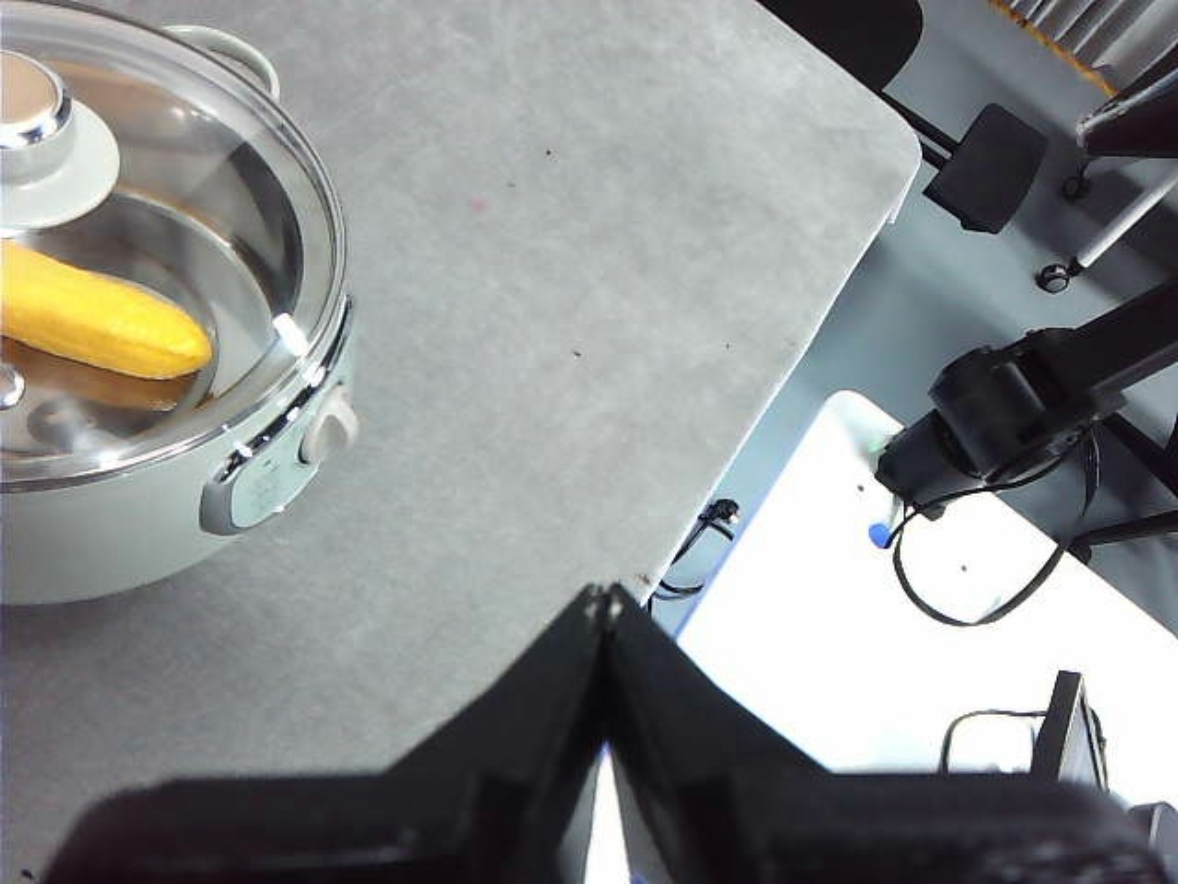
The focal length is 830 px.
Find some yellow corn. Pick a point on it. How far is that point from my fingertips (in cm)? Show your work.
Where the fingertips would meet: pixel (602, 612), depth ≈ 13.3 cm
Yellow corn: pixel (102, 319), depth ≈ 34.5 cm
Ahead = object depth - fingertip depth = 34.5 - 13.3 = 21.2 cm
Right of the fingertips ≈ -20.5 cm
Down from the fingertips ≈ -7.8 cm
Total distance = √(ahead² + right² + down²) = √(21.2² + (-20.5)² + (-7.8)²) = 30.5 cm
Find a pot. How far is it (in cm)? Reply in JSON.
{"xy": [166, 498], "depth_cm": 32.4}
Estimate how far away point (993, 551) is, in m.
0.62
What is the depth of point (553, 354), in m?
0.56
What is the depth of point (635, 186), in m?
0.68
